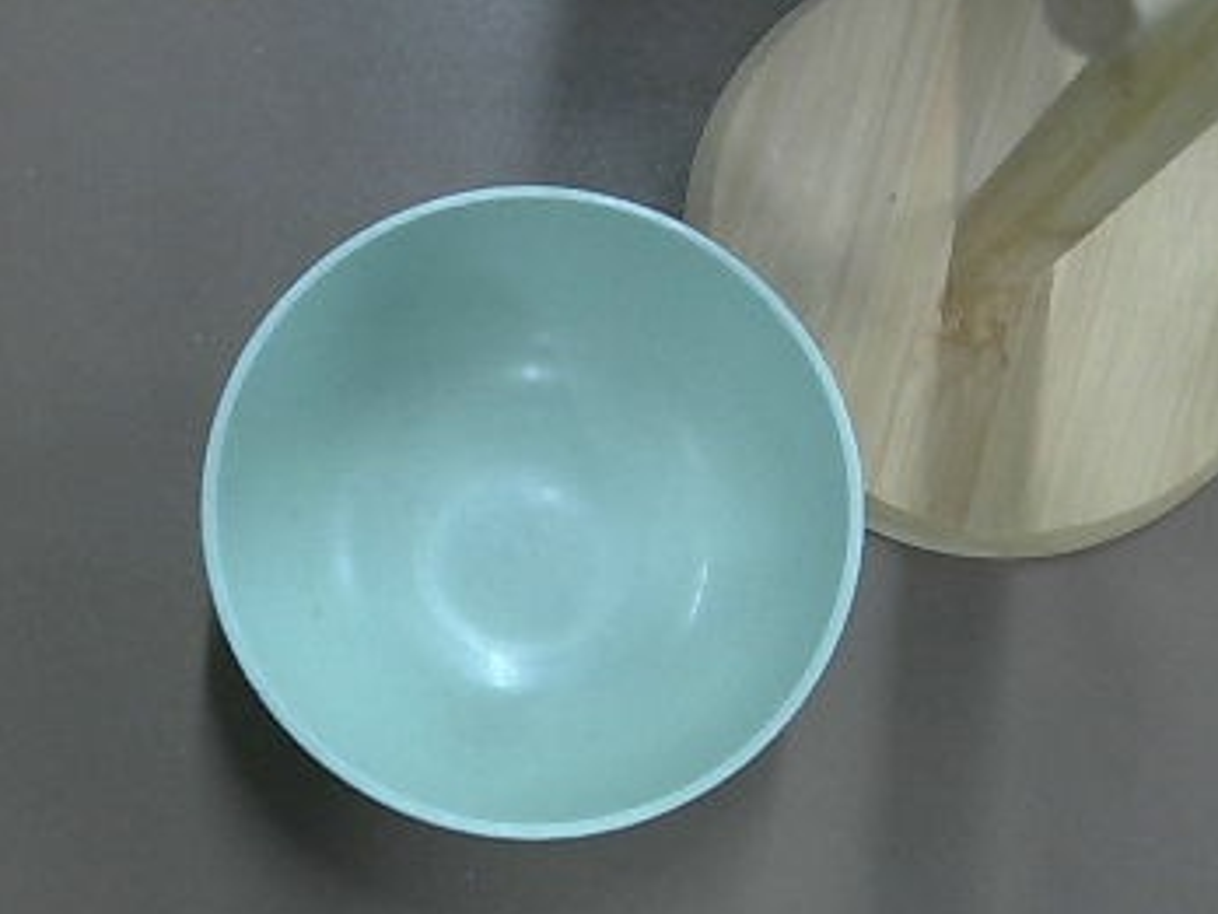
1. Before I do anything, I need to know how wide the green bowl is. A rough figure will do.
Looks like 5 in.
2. depth of the wooden stand
A rough figure will do.
Depth: 14 in.
